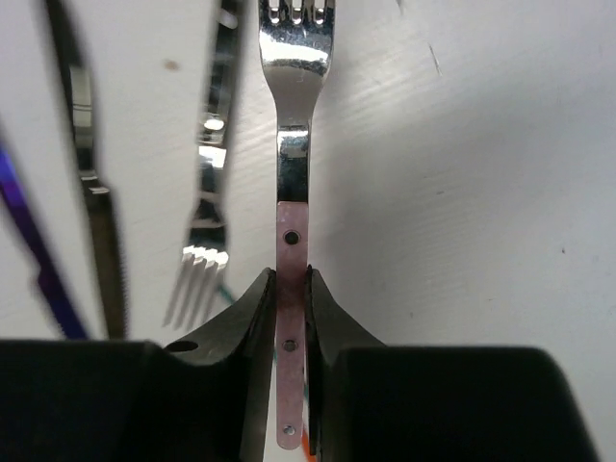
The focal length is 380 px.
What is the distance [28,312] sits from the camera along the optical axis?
0.792ft

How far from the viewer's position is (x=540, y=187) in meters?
0.181

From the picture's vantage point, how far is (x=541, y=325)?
0.654 ft

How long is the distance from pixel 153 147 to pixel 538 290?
21.6 centimetres

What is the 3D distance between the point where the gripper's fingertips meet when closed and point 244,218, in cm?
6.8

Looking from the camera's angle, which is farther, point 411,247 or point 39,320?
point 39,320

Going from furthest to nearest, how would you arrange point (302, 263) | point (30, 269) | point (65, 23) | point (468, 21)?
1. point (30, 269)
2. point (65, 23)
3. point (468, 21)
4. point (302, 263)

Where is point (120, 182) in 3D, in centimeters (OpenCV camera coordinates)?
(-10.4, -3.0, 20.9)

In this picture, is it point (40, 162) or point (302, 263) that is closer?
point (302, 263)

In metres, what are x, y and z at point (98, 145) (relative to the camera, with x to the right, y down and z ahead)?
(-0.115, -0.050, 0.204)

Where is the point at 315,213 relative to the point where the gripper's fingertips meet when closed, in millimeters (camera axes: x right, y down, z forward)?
(10, -29, 50)

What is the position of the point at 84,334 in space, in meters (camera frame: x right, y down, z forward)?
(-0.144, 0.063, 0.240)

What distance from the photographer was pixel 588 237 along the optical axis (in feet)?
0.604

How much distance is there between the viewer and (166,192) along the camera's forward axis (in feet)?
0.679

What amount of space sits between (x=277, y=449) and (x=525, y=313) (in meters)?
0.174

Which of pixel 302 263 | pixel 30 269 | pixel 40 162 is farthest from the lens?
pixel 30 269

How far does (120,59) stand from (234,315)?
0.164 m

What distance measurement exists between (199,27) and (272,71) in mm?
86

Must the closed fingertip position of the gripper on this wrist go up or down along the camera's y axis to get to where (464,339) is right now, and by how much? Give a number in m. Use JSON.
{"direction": "down", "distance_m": 0.040}

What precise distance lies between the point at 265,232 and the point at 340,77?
8.7 cm

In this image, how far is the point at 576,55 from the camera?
0.164 m

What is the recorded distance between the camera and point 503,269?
0.194 m

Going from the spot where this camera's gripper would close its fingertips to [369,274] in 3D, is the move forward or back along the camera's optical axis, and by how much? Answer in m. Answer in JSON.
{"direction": "forward", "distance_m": 0.055}

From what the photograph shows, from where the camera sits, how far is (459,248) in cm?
19.4

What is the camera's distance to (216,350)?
72 mm

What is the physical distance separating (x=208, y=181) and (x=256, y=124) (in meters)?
0.040

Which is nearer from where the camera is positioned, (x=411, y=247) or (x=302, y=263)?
(x=302, y=263)
